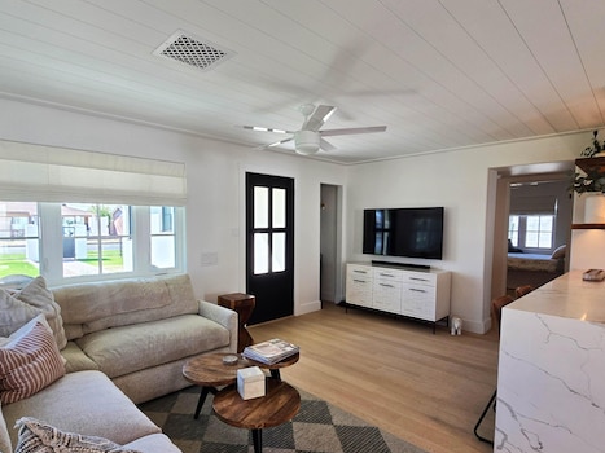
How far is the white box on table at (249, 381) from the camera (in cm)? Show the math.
Endpoints: (251, 366), (251, 399)
True size ≈ 19.6 cm
Apparent size = 399 - 366 = 33 px
Focal length ≈ 340 px
Distance from the camera = focal length · true size / apparent size = 340 · 19.6 / 33 = 201.9 cm
